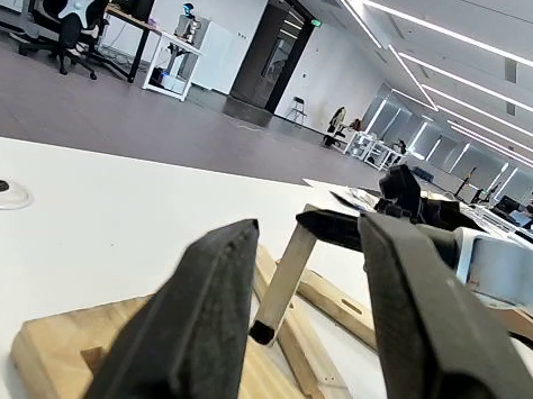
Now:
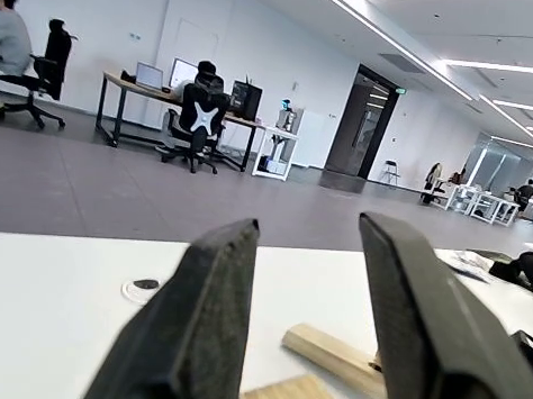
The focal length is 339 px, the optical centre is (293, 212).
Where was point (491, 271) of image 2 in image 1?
[377, 207]
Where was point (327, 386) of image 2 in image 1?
hidden
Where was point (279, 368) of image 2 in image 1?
hidden
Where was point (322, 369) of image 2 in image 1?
hidden
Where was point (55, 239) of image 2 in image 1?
out of view
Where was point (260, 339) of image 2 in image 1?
[146, 257]
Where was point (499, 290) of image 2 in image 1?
hidden
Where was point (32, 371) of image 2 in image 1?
out of view
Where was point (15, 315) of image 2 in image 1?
out of view
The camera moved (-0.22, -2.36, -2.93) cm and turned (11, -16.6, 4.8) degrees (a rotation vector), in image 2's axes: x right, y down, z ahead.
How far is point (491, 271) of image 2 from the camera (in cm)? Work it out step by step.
In image 1: (377, 207)
Lens distortion: small
With the camera's turn undone = (377, 207) rotated by (-11, 16.6, -4.8) degrees = (497, 264)
Shift in y = 264 − 271 = -7 px, too small to triangulate
Depth by eye ≈ 96.6 cm
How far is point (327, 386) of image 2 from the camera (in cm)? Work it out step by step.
In image 1: hidden, so can't triangulate
Depth by eye ≈ 35.9 cm
